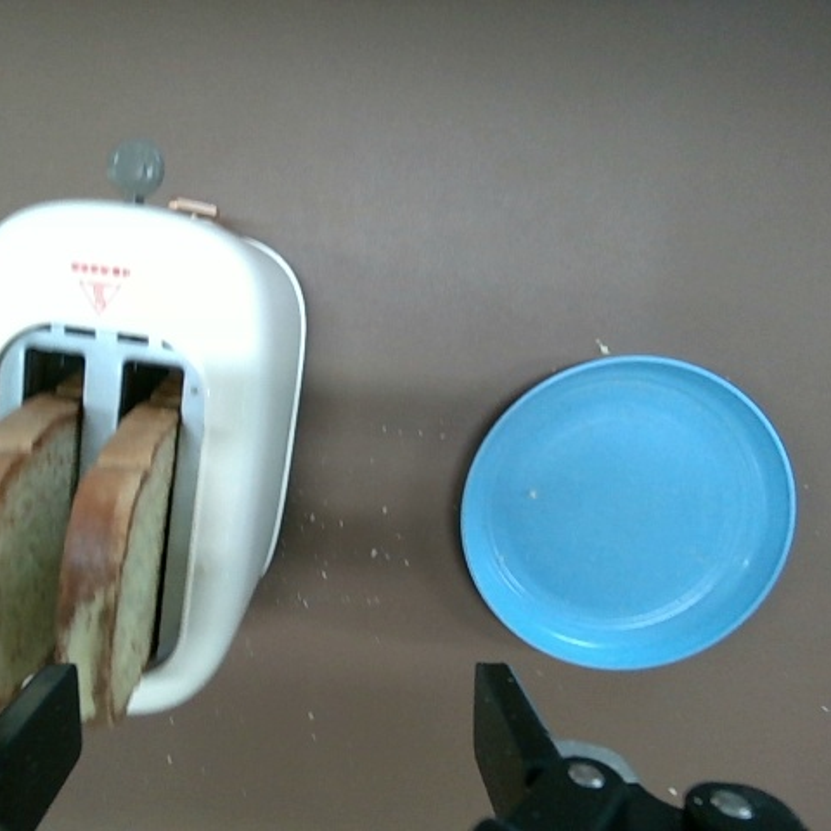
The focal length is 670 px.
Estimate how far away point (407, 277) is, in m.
0.412
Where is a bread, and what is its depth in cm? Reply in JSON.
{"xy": [0, 502], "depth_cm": 21.7}
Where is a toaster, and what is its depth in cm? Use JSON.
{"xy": [116, 295], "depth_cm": 26.2}
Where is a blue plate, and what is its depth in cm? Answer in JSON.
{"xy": [629, 506], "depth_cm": 42.3}
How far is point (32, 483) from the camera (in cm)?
24.0
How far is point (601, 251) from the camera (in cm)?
40.3
